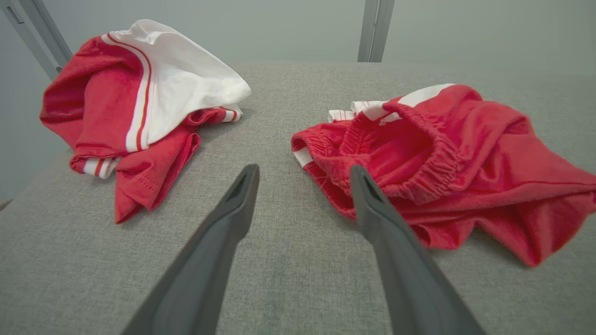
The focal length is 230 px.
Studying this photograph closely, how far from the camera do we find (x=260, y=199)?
0.583 feet

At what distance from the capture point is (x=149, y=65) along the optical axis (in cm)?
24.0

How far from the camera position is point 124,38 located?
0.697 feet

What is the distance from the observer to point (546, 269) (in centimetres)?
13.6

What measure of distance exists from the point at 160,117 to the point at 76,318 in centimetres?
16.1

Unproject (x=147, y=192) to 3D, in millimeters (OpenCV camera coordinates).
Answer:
(-109, 23, 163)

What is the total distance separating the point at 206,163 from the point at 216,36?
1.994ft

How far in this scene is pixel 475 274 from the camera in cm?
13.7

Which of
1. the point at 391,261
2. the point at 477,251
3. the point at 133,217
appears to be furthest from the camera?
the point at 133,217

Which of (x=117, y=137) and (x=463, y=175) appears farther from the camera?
(x=117, y=137)

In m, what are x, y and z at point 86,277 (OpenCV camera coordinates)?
(-0.139, 0.078, 0.143)

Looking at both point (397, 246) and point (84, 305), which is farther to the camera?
point (84, 305)

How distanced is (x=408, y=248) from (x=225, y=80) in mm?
229

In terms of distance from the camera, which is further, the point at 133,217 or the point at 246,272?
the point at 133,217

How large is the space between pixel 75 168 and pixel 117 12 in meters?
0.721

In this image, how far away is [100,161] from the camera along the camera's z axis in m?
0.189

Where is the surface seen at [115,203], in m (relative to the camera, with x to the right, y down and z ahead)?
(-0.134, 0.031, 0.164)

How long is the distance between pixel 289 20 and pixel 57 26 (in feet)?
2.433

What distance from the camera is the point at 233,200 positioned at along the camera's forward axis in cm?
8.2

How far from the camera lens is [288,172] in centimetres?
19.5

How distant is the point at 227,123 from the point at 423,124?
0.619 feet

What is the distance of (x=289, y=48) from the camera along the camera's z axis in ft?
2.202

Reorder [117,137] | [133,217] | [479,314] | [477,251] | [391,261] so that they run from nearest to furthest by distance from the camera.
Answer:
[391,261] < [479,314] < [477,251] < [133,217] < [117,137]
